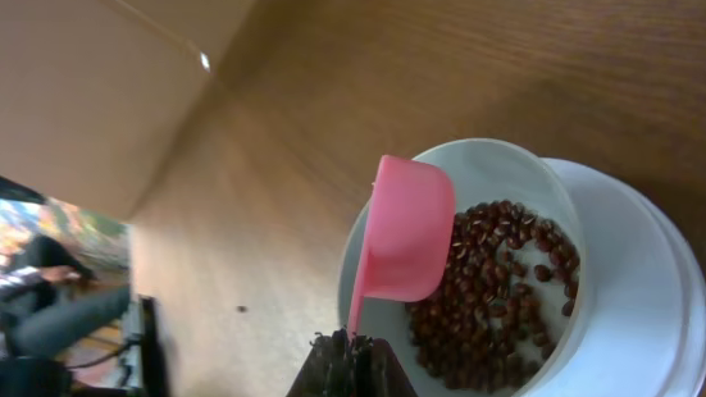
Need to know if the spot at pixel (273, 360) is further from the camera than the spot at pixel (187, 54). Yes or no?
no
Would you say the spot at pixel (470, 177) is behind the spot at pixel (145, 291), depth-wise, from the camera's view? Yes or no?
no
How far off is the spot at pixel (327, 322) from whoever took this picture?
33.8 centimeters
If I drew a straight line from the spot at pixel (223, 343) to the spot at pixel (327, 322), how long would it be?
16.6 centimeters
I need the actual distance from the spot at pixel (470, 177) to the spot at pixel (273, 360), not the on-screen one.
25.9 centimeters
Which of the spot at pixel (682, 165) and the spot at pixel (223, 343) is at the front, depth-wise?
the spot at pixel (682, 165)
